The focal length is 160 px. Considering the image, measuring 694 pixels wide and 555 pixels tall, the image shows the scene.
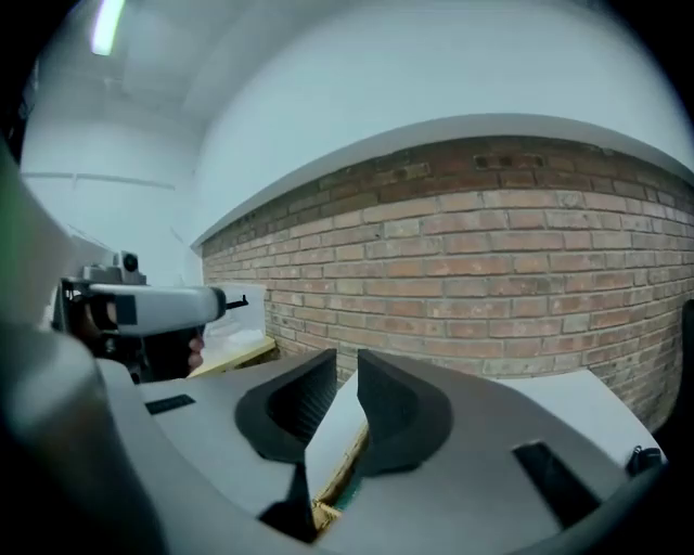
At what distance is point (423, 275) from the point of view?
441 mm

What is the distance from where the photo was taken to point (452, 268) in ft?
1.310

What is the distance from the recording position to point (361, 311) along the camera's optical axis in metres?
0.545

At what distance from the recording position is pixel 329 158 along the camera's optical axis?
437 millimetres

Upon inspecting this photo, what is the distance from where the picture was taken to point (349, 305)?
568 millimetres

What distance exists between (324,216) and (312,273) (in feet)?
0.750

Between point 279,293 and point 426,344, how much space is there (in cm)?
66.3

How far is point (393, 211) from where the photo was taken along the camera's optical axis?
1.550 ft

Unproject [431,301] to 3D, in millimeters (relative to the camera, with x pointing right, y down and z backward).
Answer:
(241, 82, -433)

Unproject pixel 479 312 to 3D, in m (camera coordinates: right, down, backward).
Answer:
(0.360, 0.107, -0.365)

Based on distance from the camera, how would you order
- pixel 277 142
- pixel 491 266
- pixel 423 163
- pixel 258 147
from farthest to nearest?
1. pixel 258 147
2. pixel 277 142
3. pixel 423 163
4. pixel 491 266

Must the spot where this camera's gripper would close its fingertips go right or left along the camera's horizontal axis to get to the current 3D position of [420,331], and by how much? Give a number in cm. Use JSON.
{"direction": "right", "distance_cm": 22.7}

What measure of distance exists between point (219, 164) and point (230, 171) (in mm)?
308

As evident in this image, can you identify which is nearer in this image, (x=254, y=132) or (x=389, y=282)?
(x=389, y=282)

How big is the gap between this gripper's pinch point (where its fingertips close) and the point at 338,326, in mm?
510

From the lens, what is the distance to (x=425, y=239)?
43.2 centimetres

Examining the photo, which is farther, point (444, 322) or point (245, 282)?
point (245, 282)

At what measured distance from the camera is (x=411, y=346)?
0.462 m

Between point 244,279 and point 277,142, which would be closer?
point 277,142

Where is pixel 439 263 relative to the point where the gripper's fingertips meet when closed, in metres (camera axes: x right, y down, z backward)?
(0.264, -0.079, -0.309)

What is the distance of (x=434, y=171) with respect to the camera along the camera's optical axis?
1.308ft

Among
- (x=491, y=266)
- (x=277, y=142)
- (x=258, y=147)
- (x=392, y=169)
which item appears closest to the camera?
(x=491, y=266)

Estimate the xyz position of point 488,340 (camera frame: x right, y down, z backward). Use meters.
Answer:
(0.392, 0.187, -0.350)

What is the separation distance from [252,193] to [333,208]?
0.377 m

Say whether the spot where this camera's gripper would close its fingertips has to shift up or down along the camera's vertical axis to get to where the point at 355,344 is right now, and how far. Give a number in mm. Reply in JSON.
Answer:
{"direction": "down", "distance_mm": 203}

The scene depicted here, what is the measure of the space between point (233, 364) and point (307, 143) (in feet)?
2.999

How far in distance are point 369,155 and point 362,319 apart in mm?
524
